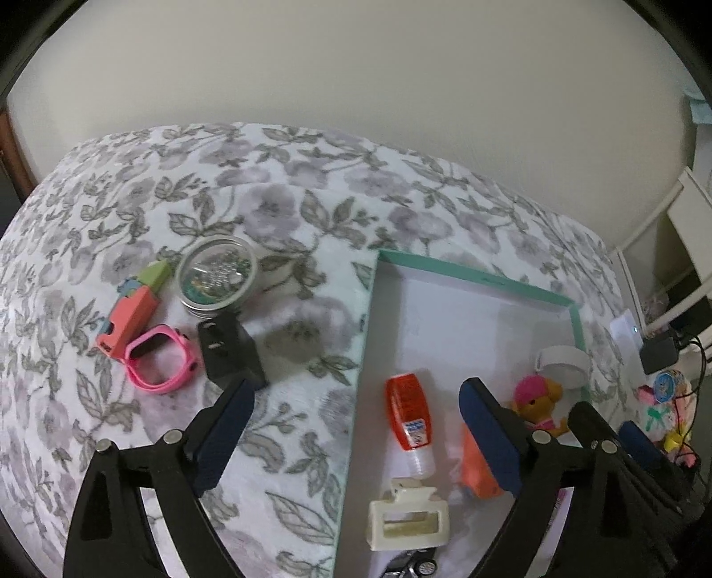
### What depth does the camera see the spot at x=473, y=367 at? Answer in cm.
20.9 centimetres.

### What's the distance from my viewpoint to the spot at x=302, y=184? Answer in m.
0.282 metres.

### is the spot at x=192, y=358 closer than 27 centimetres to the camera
Yes.

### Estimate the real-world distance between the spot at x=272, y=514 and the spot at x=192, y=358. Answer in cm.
12.6 centimetres.

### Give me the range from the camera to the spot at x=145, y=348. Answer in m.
0.169 metres.

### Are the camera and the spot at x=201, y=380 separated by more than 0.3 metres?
No.

